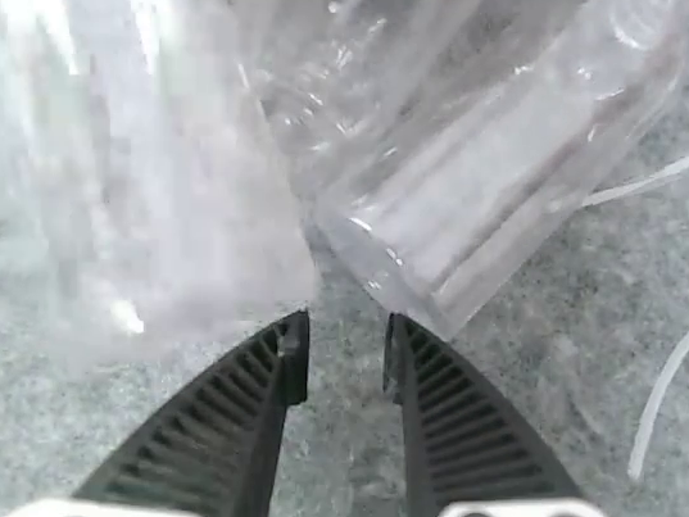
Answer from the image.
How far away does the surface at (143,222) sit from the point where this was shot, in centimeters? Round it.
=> about 14 cm
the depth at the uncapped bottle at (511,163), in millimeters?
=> about 156 mm
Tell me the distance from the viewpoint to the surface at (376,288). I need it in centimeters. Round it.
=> about 15 cm
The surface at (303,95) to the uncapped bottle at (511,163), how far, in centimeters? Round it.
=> about 6 cm
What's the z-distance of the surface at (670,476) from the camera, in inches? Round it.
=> about 6 in
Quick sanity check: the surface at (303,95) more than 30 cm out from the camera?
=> no
